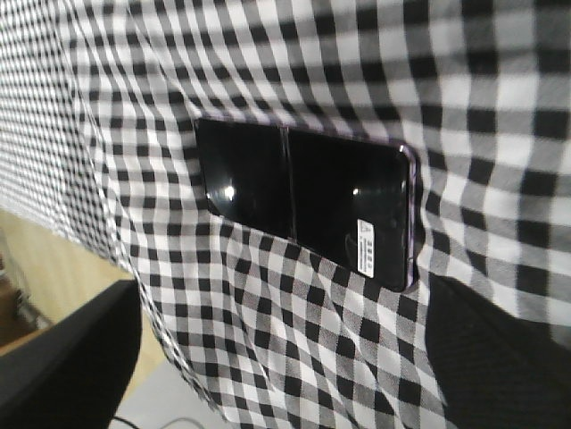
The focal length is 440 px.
farther of pixel 384,263 and pixel 534,308	pixel 384,263
depth of pixel 396,288	22 cm
pixel 385,287 depth estimate	23 cm
pixel 385,287 ↔ pixel 412,245 distance	3 cm
